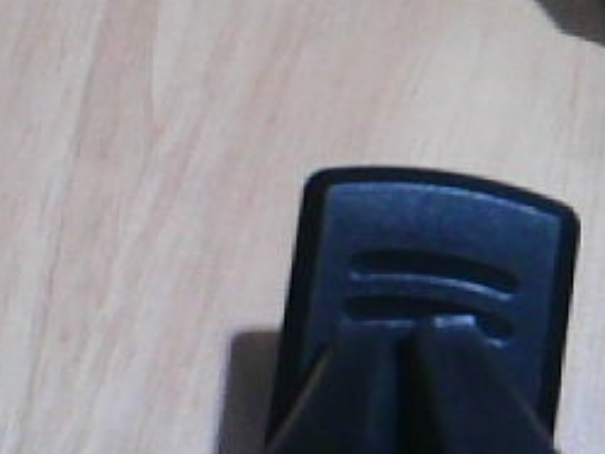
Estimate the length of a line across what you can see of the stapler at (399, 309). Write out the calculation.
Real size ~ 3.0 cm
Edges: (287, 297), (567, 329)
Apparent size = sqrt((567 - 287)**2 + (329 - 297)**2) = 282 px
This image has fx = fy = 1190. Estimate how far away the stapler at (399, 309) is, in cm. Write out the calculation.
Depth = focal length * real size / apparent size = 1190 * 3.0 / 282 = 12.7 cm
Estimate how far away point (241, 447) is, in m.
0.205
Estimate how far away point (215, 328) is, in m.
0.213
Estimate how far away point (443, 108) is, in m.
0.232
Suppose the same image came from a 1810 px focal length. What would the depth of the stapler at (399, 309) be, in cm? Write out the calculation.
Depth = focal length * real size / apparent size = 1810 * 3.0 / 282 = 19.3 cm
